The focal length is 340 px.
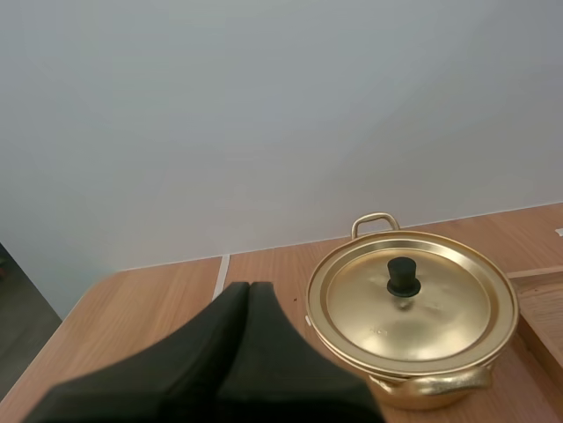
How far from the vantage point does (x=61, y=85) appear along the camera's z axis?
0.404m

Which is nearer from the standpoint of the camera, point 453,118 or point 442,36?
point 442,36

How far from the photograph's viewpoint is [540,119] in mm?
424

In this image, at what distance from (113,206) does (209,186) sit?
0.147 meters

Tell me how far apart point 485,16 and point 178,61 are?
1.129 ft

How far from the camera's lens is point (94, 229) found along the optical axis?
509mm

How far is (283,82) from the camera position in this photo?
0.404m

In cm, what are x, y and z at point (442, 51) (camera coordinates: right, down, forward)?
(17.6, -18.1, 38.6)

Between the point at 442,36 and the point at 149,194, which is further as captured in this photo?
the point at 149,194

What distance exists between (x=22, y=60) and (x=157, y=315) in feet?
1.116

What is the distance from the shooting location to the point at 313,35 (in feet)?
1.244

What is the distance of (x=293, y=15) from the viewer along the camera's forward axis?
1.212 feet

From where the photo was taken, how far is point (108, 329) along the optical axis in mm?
434

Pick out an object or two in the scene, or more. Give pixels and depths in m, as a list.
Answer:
- pot (409,308): 0.274 m

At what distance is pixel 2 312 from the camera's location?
186.3 cm

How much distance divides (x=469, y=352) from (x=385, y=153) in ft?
0.903

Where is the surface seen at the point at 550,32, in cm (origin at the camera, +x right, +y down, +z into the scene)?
(29.0, -19.7, 37.6)

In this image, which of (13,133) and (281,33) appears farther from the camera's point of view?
(13,133)
